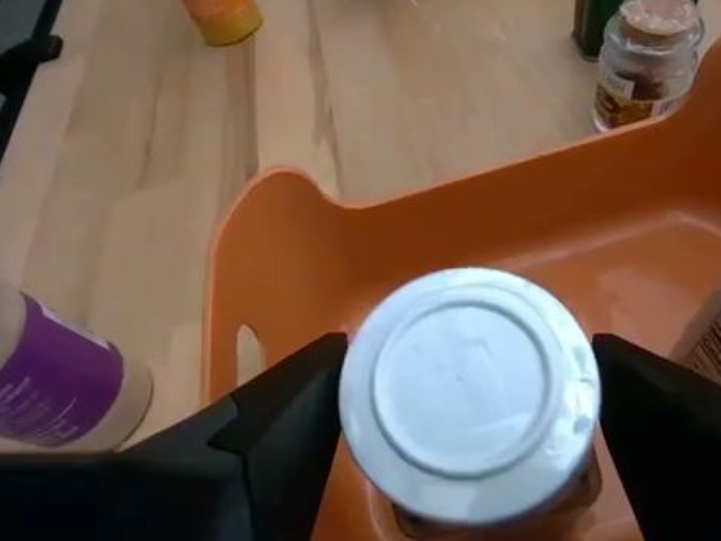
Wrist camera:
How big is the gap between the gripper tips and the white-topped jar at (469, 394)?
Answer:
Looks like 0.030 m.
